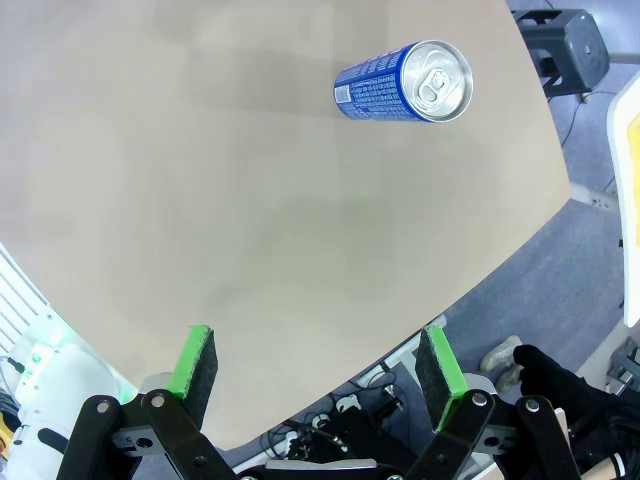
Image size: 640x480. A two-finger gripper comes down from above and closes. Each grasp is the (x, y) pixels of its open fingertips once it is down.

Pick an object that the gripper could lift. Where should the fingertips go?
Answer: [[401, 32], [422, 135]]

